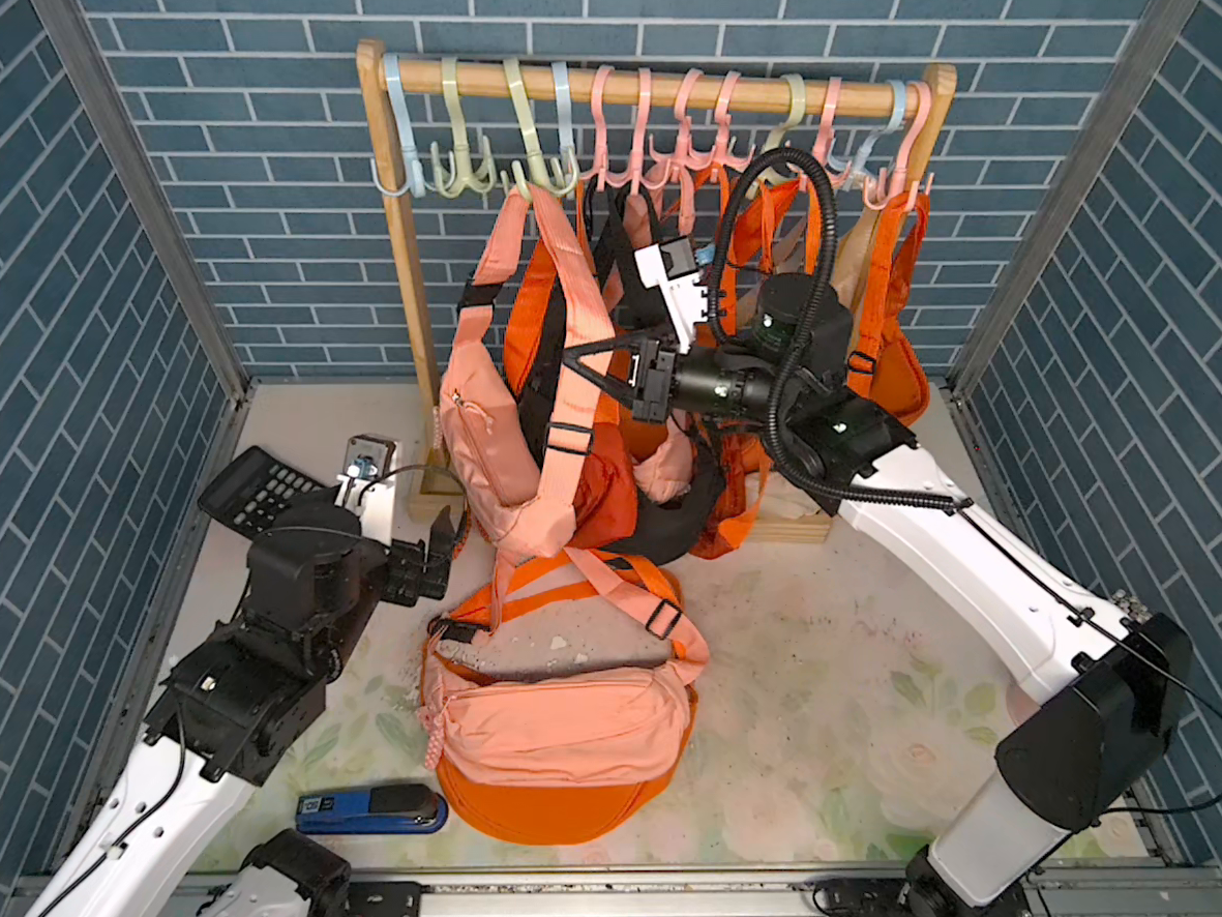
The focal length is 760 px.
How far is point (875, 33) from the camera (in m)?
0.860
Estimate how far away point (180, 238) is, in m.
1.046
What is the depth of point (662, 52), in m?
0.874
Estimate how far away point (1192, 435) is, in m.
0.811
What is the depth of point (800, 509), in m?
0.964
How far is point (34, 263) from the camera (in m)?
0.800
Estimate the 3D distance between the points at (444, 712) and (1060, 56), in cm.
101.3
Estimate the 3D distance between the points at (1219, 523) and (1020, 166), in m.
0.497
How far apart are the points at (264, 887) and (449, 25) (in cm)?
87.0
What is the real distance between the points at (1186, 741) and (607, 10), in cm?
102.1
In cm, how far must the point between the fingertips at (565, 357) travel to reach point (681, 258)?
13.3
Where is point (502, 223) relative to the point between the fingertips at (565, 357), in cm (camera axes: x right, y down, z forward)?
-6.1, -13.7, 6.5
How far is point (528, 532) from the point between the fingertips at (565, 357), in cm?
18.6
